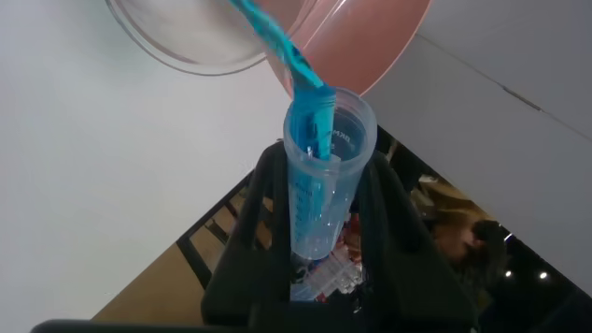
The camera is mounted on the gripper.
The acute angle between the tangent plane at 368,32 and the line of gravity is 26 deg.
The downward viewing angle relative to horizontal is 24 deg.
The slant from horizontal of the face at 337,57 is 63 deg.
